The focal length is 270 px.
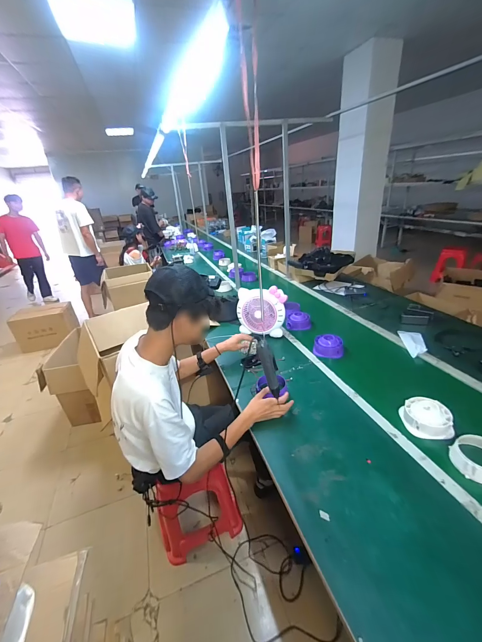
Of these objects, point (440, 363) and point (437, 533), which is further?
point (440, 363)

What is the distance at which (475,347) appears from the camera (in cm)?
127.2

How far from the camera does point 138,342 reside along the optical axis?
92.0 centimetres

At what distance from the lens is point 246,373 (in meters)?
1.242

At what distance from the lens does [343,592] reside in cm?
56.3

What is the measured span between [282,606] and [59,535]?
118.8 cm

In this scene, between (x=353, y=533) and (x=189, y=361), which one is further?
(x=189, y=361)

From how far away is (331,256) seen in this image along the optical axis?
2366 mm

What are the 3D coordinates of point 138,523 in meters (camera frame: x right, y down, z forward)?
(-0.540, 1.073, 1.439)

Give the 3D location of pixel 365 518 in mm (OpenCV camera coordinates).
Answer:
(313, 497, 684)

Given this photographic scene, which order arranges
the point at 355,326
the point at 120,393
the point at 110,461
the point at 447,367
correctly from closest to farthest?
the point at 120,393 → the point at 447,367 → the point at 355,326 → the point at 110,461

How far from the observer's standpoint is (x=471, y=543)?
24.37 inches

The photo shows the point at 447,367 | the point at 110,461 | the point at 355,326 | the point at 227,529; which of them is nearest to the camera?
the point at 447,367

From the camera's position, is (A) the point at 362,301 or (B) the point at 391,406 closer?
(B) the point at 391,406

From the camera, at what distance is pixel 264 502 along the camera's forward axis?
1492mm

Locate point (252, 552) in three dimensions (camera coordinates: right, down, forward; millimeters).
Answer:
(55, 1109, 1302)

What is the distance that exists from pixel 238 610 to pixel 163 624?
31.1 centimetres

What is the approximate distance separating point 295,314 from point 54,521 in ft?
6.179

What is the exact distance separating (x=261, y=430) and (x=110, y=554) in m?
1.090

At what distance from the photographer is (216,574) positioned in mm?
1249

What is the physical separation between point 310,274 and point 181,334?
148.0cm

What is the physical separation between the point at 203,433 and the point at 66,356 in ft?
5.121

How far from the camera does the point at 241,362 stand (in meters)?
1.305
